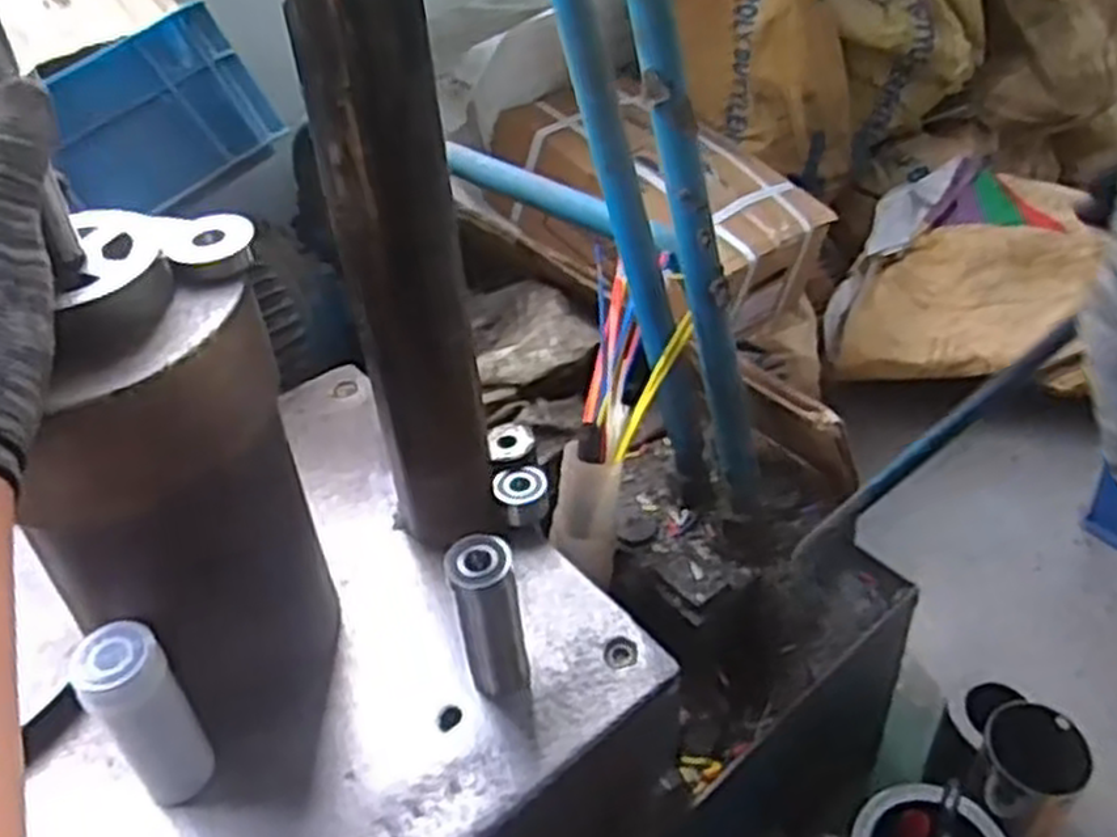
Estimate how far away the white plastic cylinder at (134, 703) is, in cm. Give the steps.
Endpoints: (98, 629), (187, 802)
True size ≈ 9.9 cm
Size in pixels = √((187 − 98)² + (802 − 629)²) = 195 px
Focal length ≈ 990 px
Depth = focal length × true size / size in pixels = 990 × 9.9 / 195 = 50.3 cm
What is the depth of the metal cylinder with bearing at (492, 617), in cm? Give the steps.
Endpoints: (472, 535), (510, 700)
True size ≈ 9.4 cm
Size in pixels = √((510 − 472)² + (700 − 535)²) = 169 px
Depth = focal length × true size / size in pixels = 990 × 9.4 / 169 = 55.1 cm
